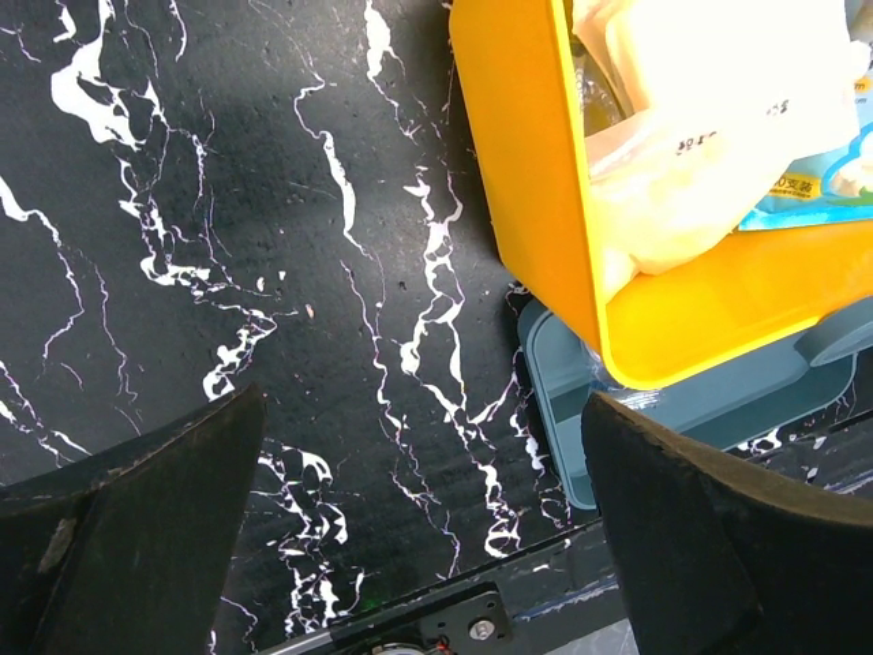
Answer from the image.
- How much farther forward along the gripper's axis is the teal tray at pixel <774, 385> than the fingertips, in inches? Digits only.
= 5.4
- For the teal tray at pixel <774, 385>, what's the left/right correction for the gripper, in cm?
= 25.2 right
